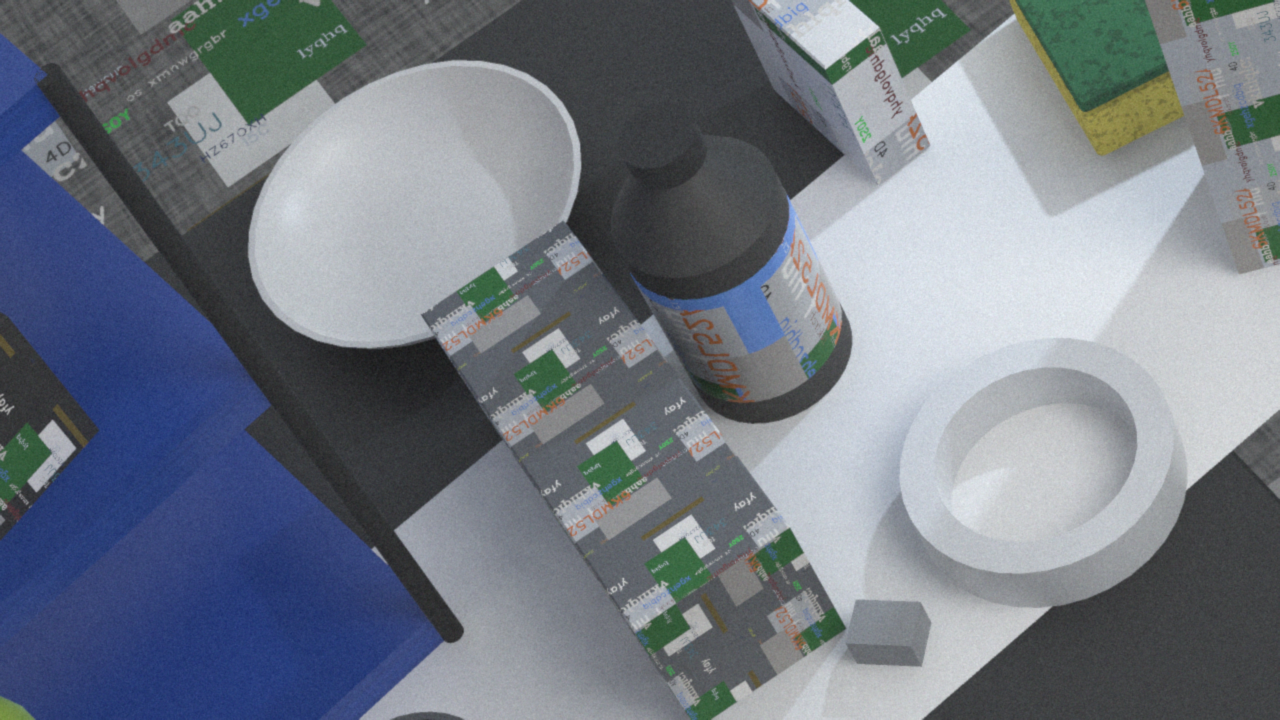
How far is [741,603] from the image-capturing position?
1.266 m

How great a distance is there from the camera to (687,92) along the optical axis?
1488mm

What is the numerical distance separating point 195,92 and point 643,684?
1492mm

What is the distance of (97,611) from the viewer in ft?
4.624

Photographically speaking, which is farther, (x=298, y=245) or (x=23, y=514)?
(x=298, y=245)

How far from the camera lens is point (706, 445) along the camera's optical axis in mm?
1283

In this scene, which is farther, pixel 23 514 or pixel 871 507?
pixel 871 507

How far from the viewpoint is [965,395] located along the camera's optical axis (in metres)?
1.318

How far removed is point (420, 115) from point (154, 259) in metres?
0.134

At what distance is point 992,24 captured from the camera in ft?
8.209

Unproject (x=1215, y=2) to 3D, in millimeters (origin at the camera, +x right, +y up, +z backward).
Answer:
(198, 123, -1218)

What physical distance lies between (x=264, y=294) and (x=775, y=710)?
1.002 ft

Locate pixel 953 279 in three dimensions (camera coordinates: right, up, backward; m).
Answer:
(0.122, 0.031, -1.383)

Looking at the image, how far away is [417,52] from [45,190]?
1.374 meters

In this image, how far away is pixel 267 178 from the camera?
1499 mm

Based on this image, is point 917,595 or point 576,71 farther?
point 576,71

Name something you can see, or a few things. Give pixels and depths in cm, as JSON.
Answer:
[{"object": "block", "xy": [888, 632], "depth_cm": 128.0}]

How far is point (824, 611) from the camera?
1.291 meters
